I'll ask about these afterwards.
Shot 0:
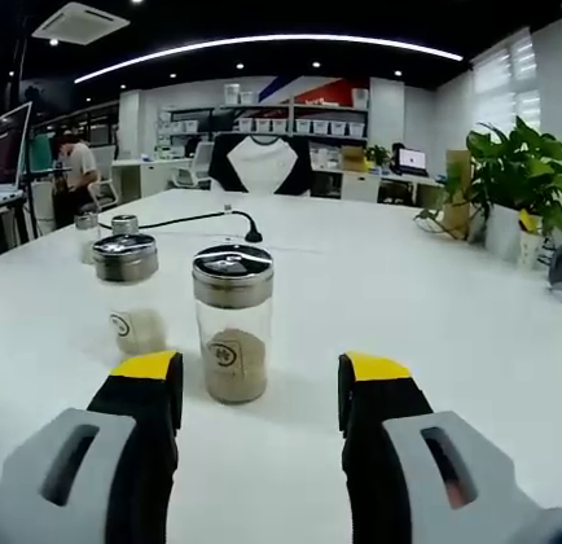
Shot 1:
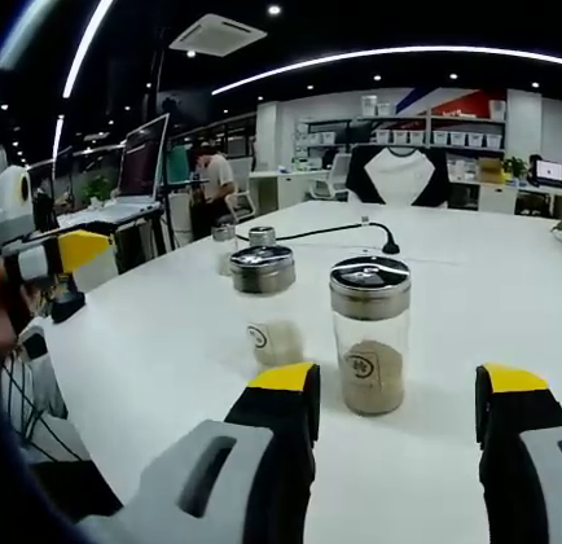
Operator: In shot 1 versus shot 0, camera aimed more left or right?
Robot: left
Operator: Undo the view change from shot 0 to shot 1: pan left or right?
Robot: right
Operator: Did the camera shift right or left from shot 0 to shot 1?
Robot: left
